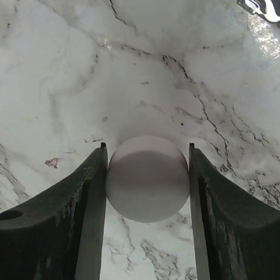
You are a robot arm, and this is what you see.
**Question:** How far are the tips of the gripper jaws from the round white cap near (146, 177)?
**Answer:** approximately 1.5cm

